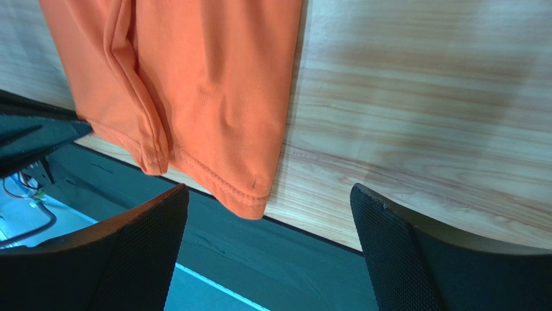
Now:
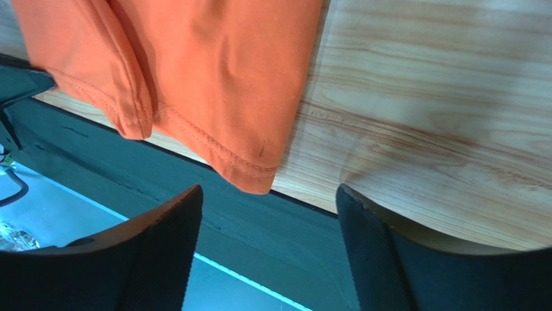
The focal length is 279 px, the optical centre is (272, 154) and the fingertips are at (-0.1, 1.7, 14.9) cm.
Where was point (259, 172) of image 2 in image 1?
[253, 201]
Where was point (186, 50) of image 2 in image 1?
[194, 106]
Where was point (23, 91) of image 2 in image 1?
[67, 138]
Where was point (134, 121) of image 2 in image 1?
[154, 160]
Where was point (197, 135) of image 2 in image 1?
[203, 171]
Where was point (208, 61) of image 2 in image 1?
[211, 114]
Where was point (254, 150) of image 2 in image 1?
[248, 182]
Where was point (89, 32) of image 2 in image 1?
[120, 92]
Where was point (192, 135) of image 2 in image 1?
[199, 171]
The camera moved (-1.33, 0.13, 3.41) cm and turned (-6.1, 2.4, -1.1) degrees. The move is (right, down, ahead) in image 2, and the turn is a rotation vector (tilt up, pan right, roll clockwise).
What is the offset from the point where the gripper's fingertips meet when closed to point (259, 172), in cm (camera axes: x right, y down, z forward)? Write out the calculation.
In image 1: (253, 201)
Lens distortion: small
Without the rotation = (253, 201) rotated by (6.1, -2.4, 1.1) degrees = (241, 171)
Parallax in x = 241 - 259 = -18 px
Pixels from centre = 241 - 272 = -31 px
Depth = (focal length × move right - pixels from centre × move ahead) / parallax = (279 × (-1.33) - (-31) × 3.41) / (-18) = (-371.07 - (-105.71)) / (-18) = -265.36 / (-18) = 14.7 cm
Right of the camera = (x - centre x) × depth / focal length = (259 - 272) × 14.7 / 279 = -0.7 cm
Down from the camera = (y - centre y) × depth / focal length = (172 - 154) × 14.7 / 279 = 0.9 cm
From the fingertips = (right, down, depth) - fingertips = (-0.7, 0.9, 14.7) - (-0.1, 1.7, 14.9) = (-0.6, -0.8, -0.2) cm
Would the fingertips close on that exact spot? yes
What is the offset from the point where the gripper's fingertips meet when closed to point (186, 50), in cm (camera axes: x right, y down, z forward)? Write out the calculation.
In image 1: (194, 106)
Lens distortion: small
Without the rotation = (194, 106) rotated by (6.1, -2.4, 1.1) degrees = (180, 72)
Parallax in y = 72 - 50 = 22 px
Pixels from centre = 72 - 154 = -82 px
Depth = (focal length × move down - pixels from centre × move ahead) / parallax = (279 × 0.13 - (-82) × 3.41) / 22 = (36.27 - (-279.62)) / 22 = 315.89 / 22 = 14.4 cm
Right of the camera = (x - centre x) × depth / focal length = (186 - 272) × 14.4 / 279 = -4.4 cm
Down from the camera = (y - centre y) × depth / focal length = (50 - 154) × 14.4 / 279 = -5.4 cm
From the fingertips = (right, down, depth) - fingertips = (-4.4, -5.4, 14.4) - (-0.1, 1.7, 14.9) = (-4.3, -7.1, -0.5) cm
Would the fingertips close on that exact spot? no
